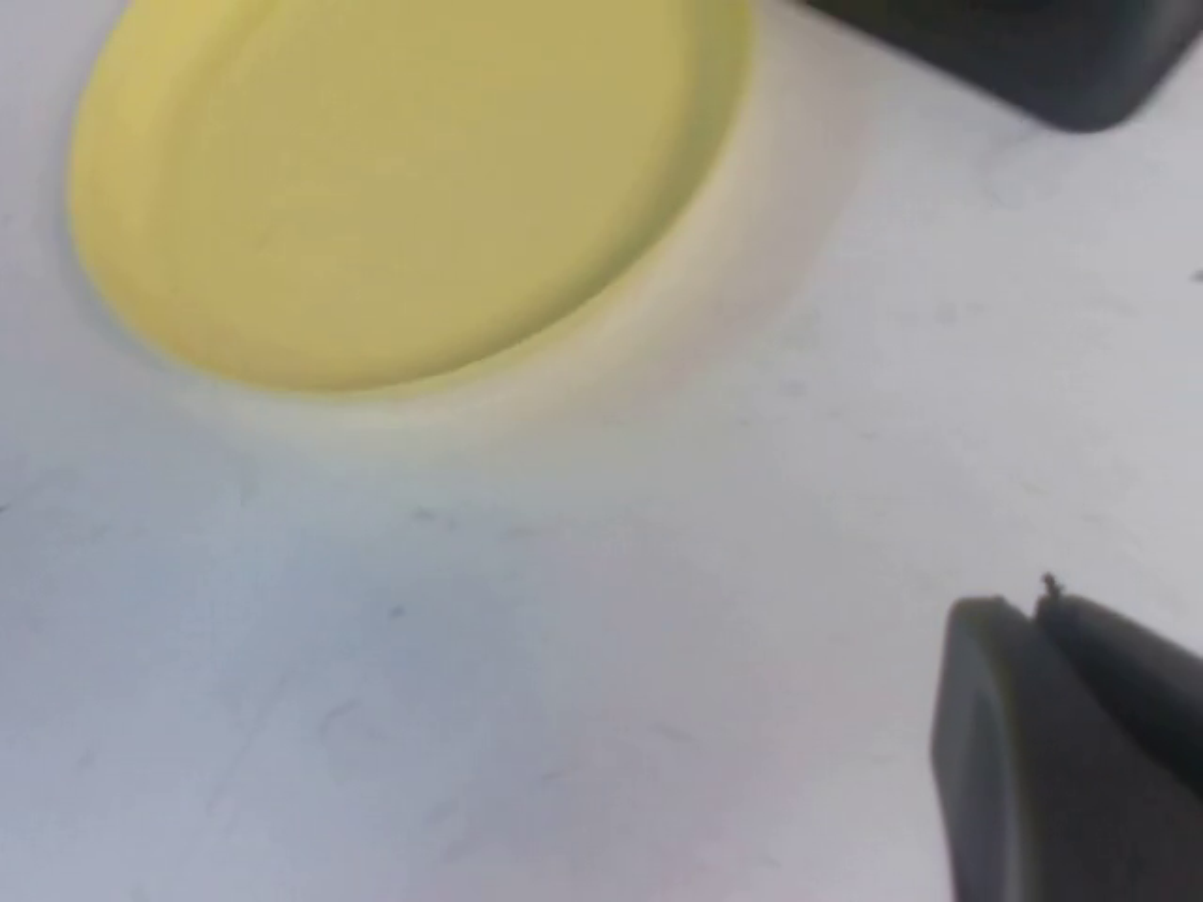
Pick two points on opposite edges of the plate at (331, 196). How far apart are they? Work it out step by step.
Physical size ≈ 17.6 cm
Opposite edges: (70, 196), (692, 196)
Size in pixels = 692 − 70 = 622 px
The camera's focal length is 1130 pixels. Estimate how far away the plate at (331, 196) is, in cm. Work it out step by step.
Distance from the camera = focal length × physical size / size in pixels = 1130 × 17.6 / 622 = 32.0 cm
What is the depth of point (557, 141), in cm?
31.6
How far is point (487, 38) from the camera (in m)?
0.34
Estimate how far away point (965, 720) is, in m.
0.11
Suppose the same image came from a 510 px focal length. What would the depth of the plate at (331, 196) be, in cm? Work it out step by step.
Distance from the camera = focal length × physical size / size in pixels = 510 × 17.6 / 622 = 14.4 cm
